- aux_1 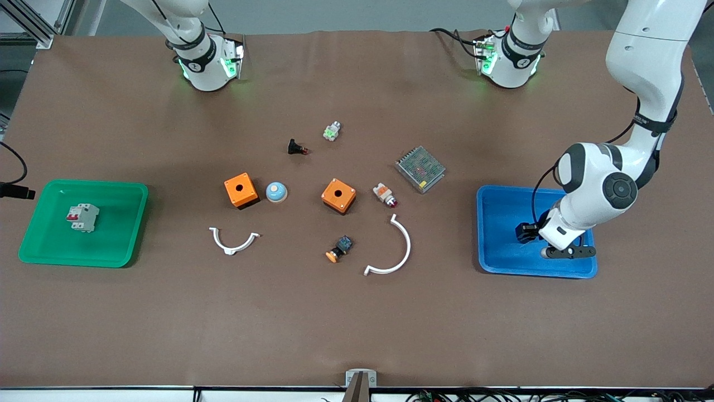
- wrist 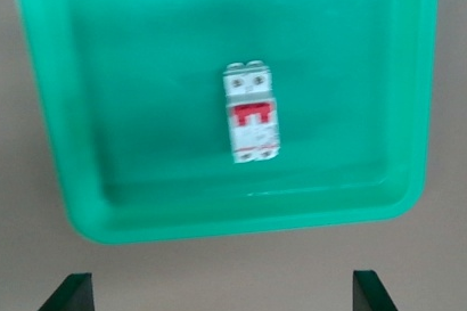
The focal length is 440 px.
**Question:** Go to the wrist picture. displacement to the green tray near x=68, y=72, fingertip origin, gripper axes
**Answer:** Left: 14.5cm, then up: 7.5cm, then forward: 22.6cm

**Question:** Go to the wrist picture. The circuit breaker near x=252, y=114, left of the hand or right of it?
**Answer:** Right

